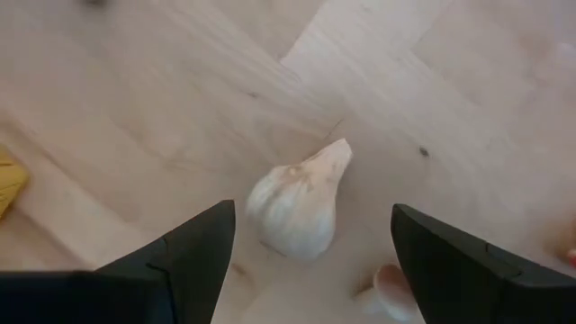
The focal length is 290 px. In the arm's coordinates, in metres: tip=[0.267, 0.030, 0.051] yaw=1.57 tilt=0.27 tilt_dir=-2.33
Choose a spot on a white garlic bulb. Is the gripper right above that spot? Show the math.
White garlic bulb: at (296, 202)
Spot straight below the gripper: (324, 189)
Offset right in the picture: about -0.012 m
Offset up in the picture: about -0.005 m
Picture right, in the arm's axes = (cos(yaw), sin(yaw)) = (cos(1.57), sin(1.57)) = (0.001, 1.000)
Picture up, in the arm's axes = (-sin(yaw), cos(yaw)) = (-1.000, 0.001)
Move = offset right * picture right + offset up * picture up = -0.012 * (0.001, 1.000) + (-0.005) * (-1.000, 0.001) = (0.005, -0.012) m
Goal = tip + move = (0.267, 0.030) + (0.005, -0.012) = (0.272, 0.018) m
Length of the move = sqrt(0.005^2 + (-0.012)^2) = 0.013 m
Lined up (within 0.02 m)? 0.013 < 0.02, so yes
